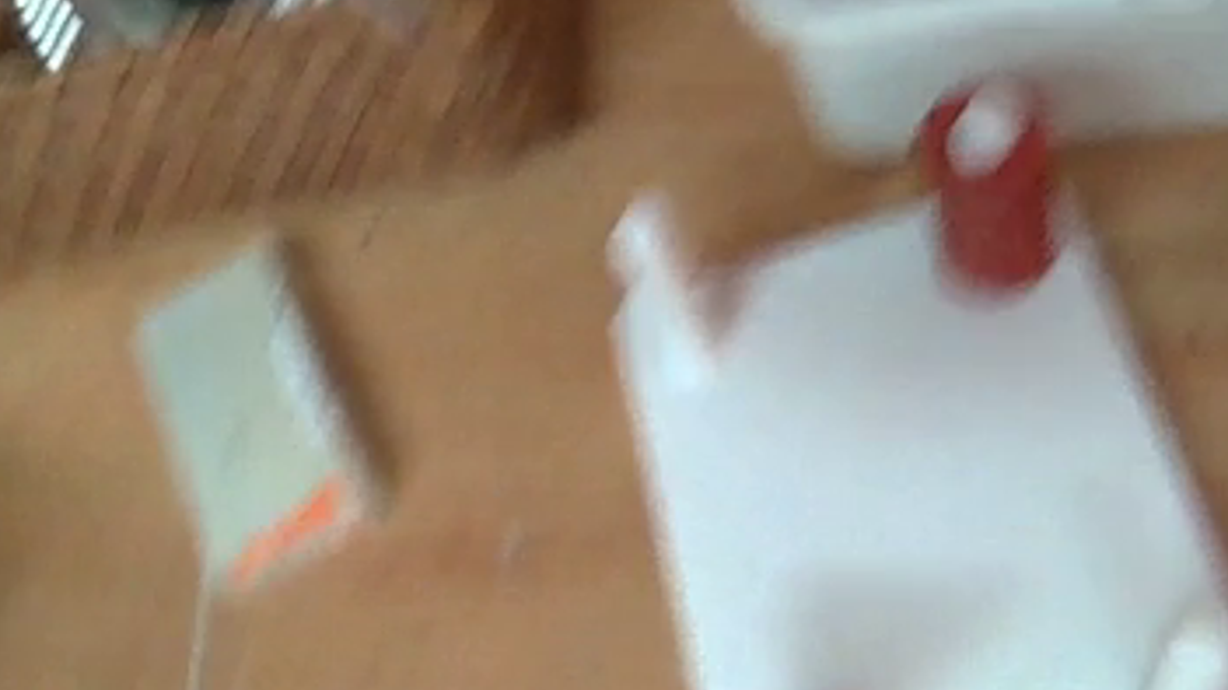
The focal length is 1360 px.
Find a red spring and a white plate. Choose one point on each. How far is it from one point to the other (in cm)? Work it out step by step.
Red spring: pixel (991, 183), depth ≈ 30.3 cm
White plate: pixel (928, 544), depth ≈ 31.6 cm
Difference across the image ≈ 8.3 cm
Depth difference = 31.6 - 30.3 = 1.3 cm
Distance = √(difference across the image² + depth difference²) = √(8.3² + 1.3²) = 8.4 cm
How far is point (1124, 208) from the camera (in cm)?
35.6
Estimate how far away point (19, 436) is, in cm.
43.2
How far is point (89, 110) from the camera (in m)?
0.385
